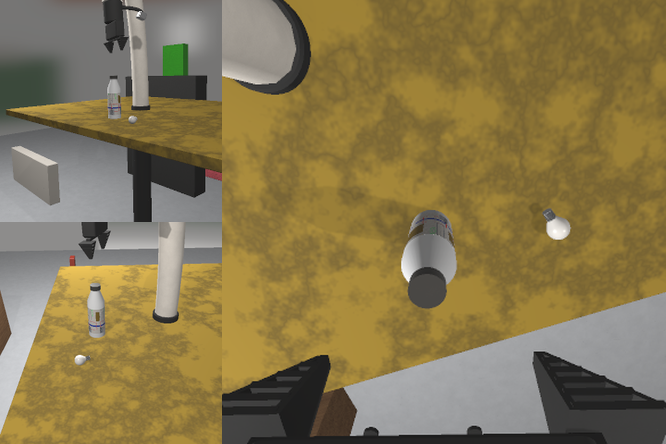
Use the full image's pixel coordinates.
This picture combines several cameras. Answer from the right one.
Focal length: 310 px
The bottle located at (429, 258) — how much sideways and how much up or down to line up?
You'd go 0.3 inches left and 0.0 inches up.
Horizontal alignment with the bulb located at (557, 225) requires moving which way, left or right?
right
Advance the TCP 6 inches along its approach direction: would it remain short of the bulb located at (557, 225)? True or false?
True
